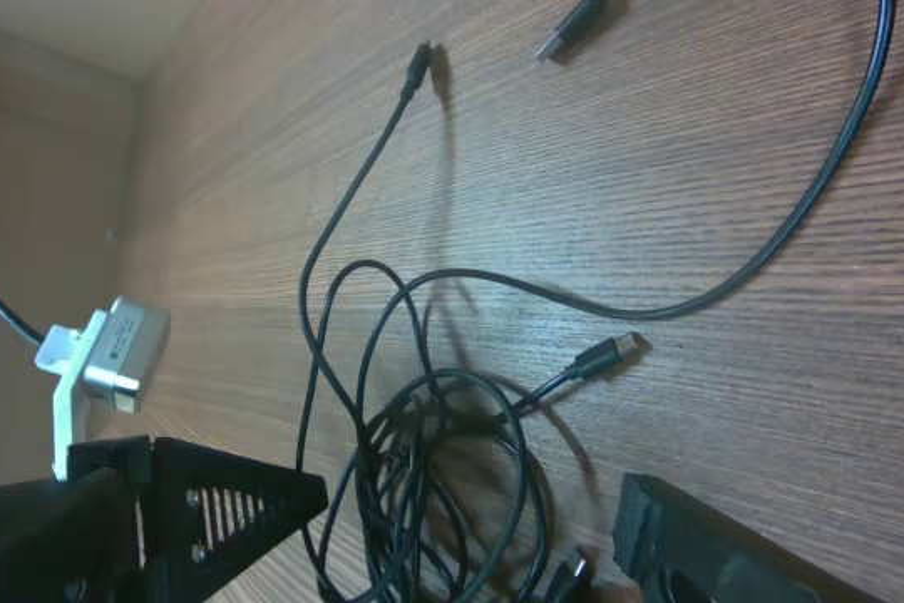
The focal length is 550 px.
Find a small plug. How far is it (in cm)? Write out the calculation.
Position in the image: (616, 349)
Endpoints: (575, 371), (636, 340)
Span in pixels = √((636 - 575)² + (371 - 340)²) = 68 px
Real span ≈ 2.4 cm
Depth = focal length × real span / span in pixels = 550 × 2.4 / 68 = 19.4 cm
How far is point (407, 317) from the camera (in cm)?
29.1
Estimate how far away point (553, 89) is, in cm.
23.5
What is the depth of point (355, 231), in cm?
34.1
